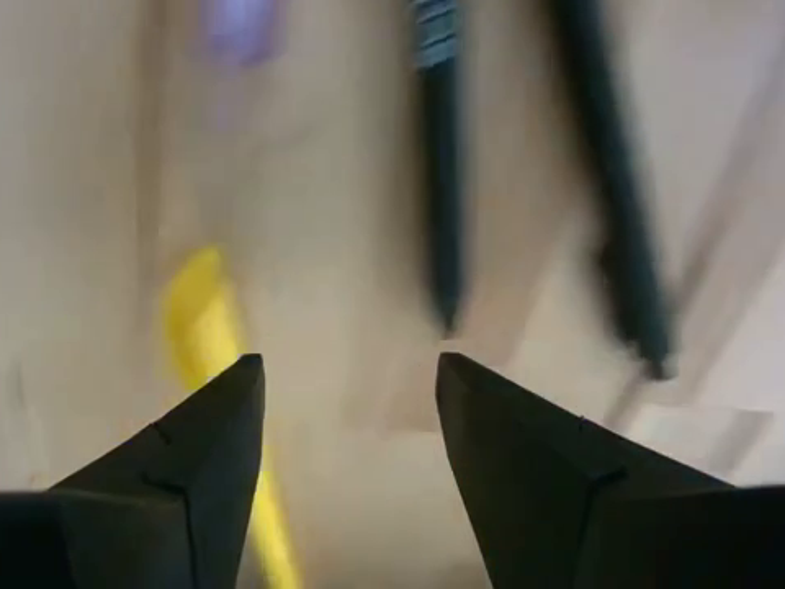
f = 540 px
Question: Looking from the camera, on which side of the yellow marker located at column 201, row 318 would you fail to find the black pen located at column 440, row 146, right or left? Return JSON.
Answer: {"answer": "left"}

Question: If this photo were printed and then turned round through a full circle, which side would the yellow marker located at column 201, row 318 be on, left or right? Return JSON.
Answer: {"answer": "left"}

